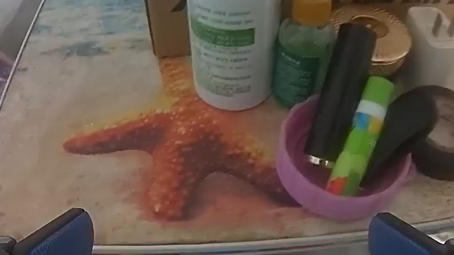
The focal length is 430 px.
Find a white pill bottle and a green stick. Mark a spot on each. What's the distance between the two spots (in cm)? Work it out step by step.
White pill bottle: pixel (233, 18), depth ≈ 20.7 cm
Green stick: pixel (356, 138), depth ≈ 20.5 cm
Offset across the image ≈ 8.4 cm
Depth offset = 20.7 - 20.5 = 0.2 cm
Straight-line distance = √(offset across the image² + depth offset²) = √(8.4² + 0.2²) = 8.4 cm
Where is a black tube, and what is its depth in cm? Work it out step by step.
Pixel: (341, 95)
Opposite edges: (321, 165), (361, 22)
Span in the image = √((361 - 321)² + (165 - 22)²) = 148 px
Physical span ≈ 7.8 cm
Depth = focal length × physical span / span in the image = 430 × 7.8 / 148 = 22.7 cm
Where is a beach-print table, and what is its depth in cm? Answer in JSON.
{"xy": [115, 104], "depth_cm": 26.5}
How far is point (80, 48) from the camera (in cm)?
30.2
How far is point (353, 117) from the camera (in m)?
0.210
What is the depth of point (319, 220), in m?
0.212
